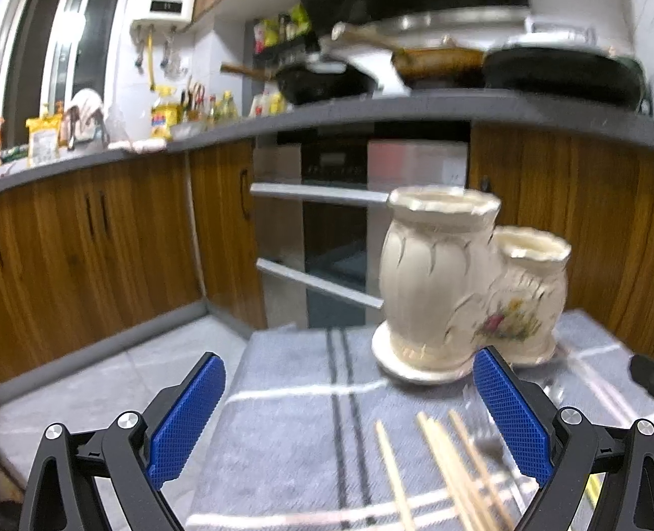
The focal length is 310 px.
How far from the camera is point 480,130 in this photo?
1.385 ft

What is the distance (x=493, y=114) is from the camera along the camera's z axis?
374 mm

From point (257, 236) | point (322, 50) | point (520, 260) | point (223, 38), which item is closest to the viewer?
point (520, 260)

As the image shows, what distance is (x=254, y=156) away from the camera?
0.82 m

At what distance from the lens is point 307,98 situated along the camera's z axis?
92.8cm

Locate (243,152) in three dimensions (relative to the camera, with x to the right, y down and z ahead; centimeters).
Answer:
(-25.2, -33.4, 85.2)

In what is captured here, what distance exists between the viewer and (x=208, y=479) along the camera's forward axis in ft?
0.52

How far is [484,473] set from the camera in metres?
0.15

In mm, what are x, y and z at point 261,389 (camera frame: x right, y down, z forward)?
(-57, 105, 245)

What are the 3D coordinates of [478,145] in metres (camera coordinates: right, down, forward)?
(0.242, -0.196, 0.433)

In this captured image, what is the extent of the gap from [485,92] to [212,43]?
1562 millimetres

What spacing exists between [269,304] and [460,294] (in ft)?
2.72

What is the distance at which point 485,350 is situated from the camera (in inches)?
3.97

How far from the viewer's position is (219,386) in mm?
104

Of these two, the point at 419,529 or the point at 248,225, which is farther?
the point at 248,225

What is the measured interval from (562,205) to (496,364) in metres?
0.42

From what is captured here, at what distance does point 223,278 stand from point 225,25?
139.3 centimetres

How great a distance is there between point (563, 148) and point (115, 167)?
4.166ft

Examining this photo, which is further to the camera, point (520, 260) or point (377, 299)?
point (377, 299)

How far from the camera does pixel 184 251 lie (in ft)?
3.98

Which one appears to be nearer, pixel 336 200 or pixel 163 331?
pixel 336 200

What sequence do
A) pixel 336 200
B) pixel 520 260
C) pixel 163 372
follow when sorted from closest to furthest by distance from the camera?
pixel 520 260, pixel 336 200, pixel 163 372

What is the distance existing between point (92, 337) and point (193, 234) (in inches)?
24.37
